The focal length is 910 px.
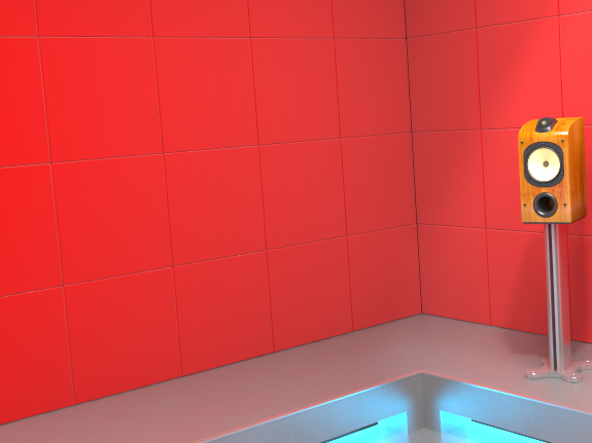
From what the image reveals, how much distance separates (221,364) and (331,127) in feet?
4.20

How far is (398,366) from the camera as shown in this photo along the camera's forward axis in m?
4.01

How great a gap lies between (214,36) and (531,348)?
2021 mm

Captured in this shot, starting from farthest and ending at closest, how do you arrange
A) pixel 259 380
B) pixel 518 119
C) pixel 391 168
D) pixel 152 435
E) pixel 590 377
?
pixel 391 168
pixel 518 119
pixel 259 380
pixel 590 377
pixel 152 435

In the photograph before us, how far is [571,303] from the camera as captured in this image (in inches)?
164

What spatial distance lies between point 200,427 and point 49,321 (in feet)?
2.61

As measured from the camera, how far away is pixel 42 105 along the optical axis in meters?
3.69

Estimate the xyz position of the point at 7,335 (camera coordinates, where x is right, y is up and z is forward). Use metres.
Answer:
(-1.12, -0.45, 3.65)

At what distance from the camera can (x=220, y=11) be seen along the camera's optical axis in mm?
4149

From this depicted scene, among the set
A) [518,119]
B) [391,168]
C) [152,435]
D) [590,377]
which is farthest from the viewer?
[391,168]

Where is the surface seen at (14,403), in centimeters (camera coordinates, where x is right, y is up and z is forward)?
(-110, -72, 368)

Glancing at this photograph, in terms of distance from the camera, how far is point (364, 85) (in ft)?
15.4

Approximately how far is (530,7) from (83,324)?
7.99 feet

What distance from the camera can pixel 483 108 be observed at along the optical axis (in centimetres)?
446

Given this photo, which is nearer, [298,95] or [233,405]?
[233,405]

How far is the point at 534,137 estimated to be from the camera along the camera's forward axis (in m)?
3.54

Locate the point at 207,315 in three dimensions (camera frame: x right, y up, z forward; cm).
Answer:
(-40, -43, 419)

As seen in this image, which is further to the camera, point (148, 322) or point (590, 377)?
point (148, 322)

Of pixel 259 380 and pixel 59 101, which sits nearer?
pixel 59 101

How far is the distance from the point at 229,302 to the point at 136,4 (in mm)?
1389

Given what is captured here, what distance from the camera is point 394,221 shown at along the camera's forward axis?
191 inches

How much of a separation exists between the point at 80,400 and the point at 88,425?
0.30m

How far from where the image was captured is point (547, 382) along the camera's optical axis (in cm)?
360
